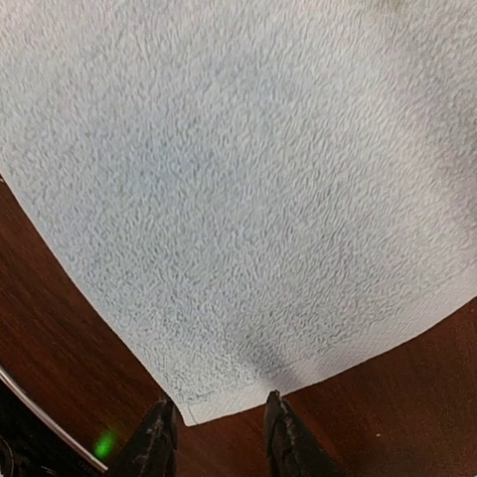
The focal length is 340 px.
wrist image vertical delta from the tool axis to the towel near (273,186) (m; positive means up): +0.059
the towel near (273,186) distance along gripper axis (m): 0.041
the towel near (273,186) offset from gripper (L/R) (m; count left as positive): -0.017
